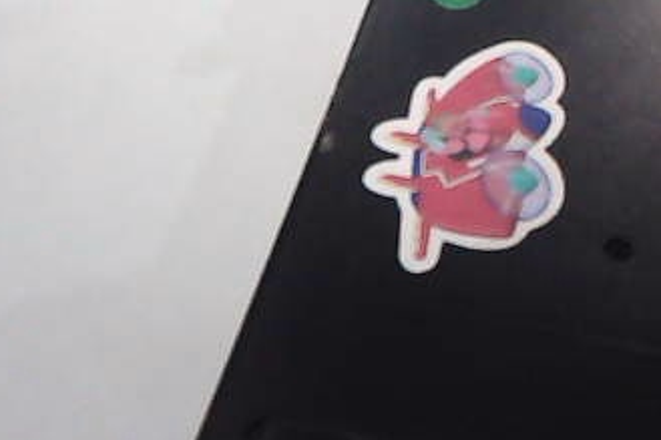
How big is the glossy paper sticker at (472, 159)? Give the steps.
Physical span ≈ 3.5 cm
Edges: (392, 196), (564, 117)
Apparent span = √((564 − 392)² + (196 − 117)²) = 189 px
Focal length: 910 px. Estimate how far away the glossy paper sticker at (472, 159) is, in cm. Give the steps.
Depth = focal length × physical span / apparent span = 910 × 3.5 / 189 = 16.9 cm
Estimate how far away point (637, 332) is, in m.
0.137
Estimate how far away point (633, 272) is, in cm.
14.4
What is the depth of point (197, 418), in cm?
15.6
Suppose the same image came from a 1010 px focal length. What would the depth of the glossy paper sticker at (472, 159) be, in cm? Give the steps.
Depth = focal length × physical span / apparent span = 1010 × 3.5 / 189 = 18.7 cm
